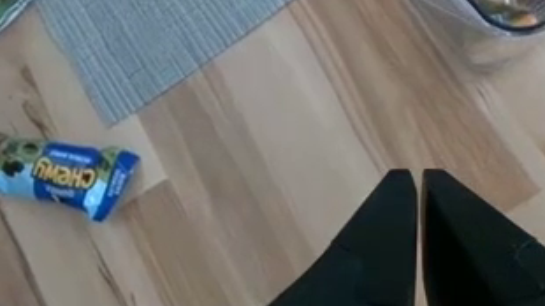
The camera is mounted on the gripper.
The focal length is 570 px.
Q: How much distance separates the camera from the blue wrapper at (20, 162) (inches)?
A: Approximately 13.1 inches.
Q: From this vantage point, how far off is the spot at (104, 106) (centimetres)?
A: Maybe 34.6 centimetres.
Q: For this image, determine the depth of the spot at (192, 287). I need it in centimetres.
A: 31.9 centimetres or so.
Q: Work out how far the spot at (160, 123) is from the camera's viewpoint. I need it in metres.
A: It's 0.337 metres away.
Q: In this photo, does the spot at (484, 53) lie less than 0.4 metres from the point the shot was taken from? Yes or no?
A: yes
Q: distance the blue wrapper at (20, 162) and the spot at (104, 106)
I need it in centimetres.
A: Somewhere around 5.2 centimetres.
